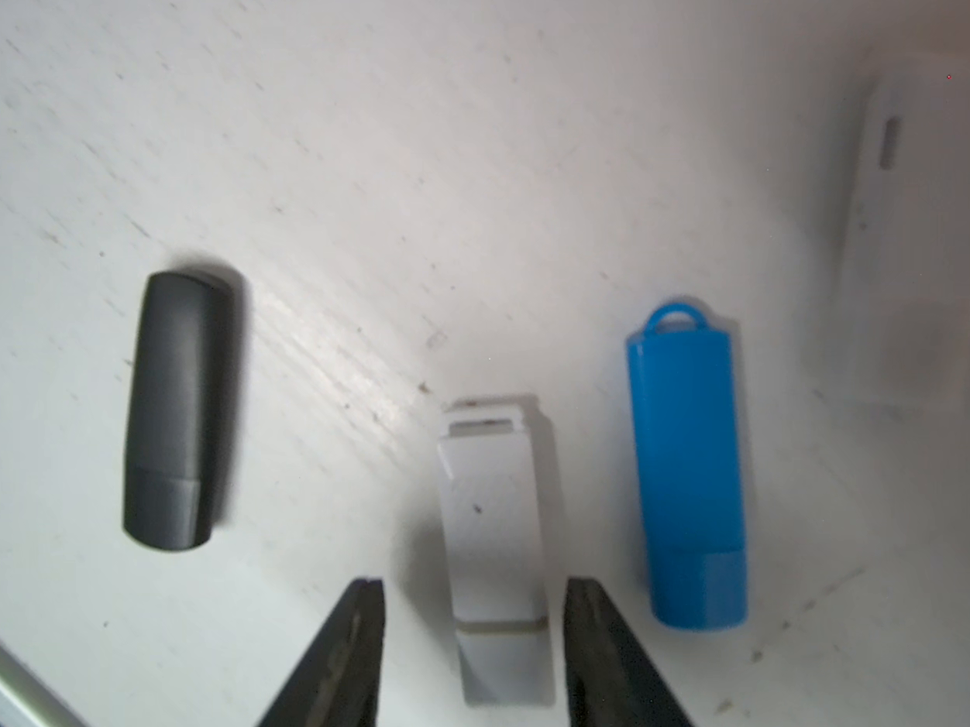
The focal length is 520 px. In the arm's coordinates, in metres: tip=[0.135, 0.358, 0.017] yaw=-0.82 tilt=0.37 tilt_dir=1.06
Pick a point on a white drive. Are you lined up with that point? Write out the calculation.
White drive: pixel (500, 549)
Going straight down, the gripper lands at: (463, 594)
Offset right in the image ≈ 0.007 m
Offset up in the image ≈ 0.009 m
Image right, in the arm's axes = (cos(yaw), sin(yaw)) = (cos(-0.82), sin(-0.82)) = (0.682, -0.731)
Image up, in the arm's axes = (-sin(yaw), cos(yaw)) = (0.731, 0.682)
Move = offset right × image right + offset up × image up = 0.007 × (0.682, -0.731) + 0.009 × (0.731, 0.682) = (0.011, 0.001) m
Goal = tip + move = (0.135, 0.358) + (0.011, 0.001) = (0.146, 0.359) m
Distance to move = √(0.011² + 0.001²) = 0.011 m
Lined up (within 0.02 m)? 0.011 < 0.02, so yes
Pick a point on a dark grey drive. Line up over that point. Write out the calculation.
Dark grey drive: pixel (183, 409)
Going straight down, the gripper lands at: (463, 594)
Offset right in the image ≈ -0.053 m
Offset up in the image ≈ 0.033 m
Image right, in the arm's axes = (cos(yaw), sin(yaw)) = (cos(-0.82), sin(-0.82)) = (0.682, -0.731)
Image up, in the arm's axes = (-sin(yaw), cos(yaw)) = (0.731, 0.682)
Move = offset right × image right + offset up × image up = -0.053 × (0.682, -0.731) + 0.033 × (0.731, 0.682) = (-0.012, 0.061) m
Goal = tip + move = (0.135, 0.358) + (-0.012, 0.061) = (0.123, 0.419) m
Distance to move = √((-0.012)² + 0.061²) = 0.062 m
Lined up to begin with (within 0.02 m)? 0.062 ≥ 0.02, so no
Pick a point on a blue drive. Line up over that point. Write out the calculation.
Blue drive: pixel (689, 469)
Going straight down, the gripper lands at: (463, 594)
Offset right in the image ≈ 0.039 m
Offset up in the image ≈ 0.026 m
Image right, in the arm's axes = (cos(yaw), sin(yaw)) = (cos(-0.82), sin(-0.82)) = (0.682, -0.731)
Image up, in the arm's axes = (-sin(yaw), cos(yaw)) = (0.731, 0.682)
Move = offset right × image right + offset up × image up = 0.039 × (0.682, -0.731) + 0.026 × (0.731, 0.682) = (0.046, -0.011) m
Goal = tip + move = (0.135, 0.358) + (0.046, -0.011) = (0.181, 0.347) m
Distance to move = √(0.046² + (-0.011)²) = 0.047 m
Lined up to begin with (within 0.02 m)? 0.047 ≥ 0.02, so no
